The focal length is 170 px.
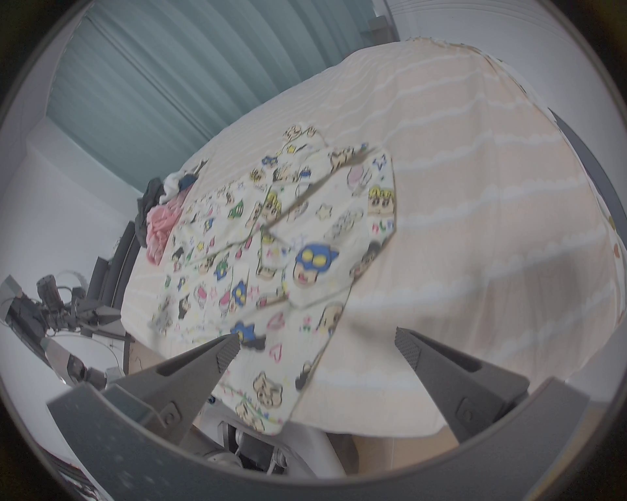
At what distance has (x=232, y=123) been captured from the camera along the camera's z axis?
1.232m

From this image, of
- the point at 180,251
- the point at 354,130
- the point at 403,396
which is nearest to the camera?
the point at 403,396

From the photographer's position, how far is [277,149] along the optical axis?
0.399 m

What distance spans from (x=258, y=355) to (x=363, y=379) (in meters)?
0.126

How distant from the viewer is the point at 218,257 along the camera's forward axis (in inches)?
11.99

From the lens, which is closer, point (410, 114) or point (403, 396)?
point (403, 396)

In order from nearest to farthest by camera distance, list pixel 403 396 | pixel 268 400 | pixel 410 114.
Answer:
pixel 403 396, pixel 268 400, pixel 410 114

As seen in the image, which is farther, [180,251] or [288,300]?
[180,251]

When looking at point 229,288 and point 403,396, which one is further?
point 229,288

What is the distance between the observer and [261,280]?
0.741ft

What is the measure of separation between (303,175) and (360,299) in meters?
0.195

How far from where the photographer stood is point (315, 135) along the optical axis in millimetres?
317

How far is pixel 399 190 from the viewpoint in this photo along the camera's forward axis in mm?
178

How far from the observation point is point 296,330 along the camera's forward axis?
175 mm

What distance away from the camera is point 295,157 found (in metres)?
0.277

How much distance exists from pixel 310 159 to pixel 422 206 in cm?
18.2

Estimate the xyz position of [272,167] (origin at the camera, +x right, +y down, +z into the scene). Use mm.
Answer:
(-90, -185, 346)

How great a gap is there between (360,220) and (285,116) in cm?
59.9

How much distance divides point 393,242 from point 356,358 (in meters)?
0.120

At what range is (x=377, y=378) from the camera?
4.87 inches

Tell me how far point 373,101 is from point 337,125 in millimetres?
90

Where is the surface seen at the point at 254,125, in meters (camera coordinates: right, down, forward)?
(-0.276, -0.593, 0.661)

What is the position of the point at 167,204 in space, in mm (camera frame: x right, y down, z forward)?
(-639, -201, 582)
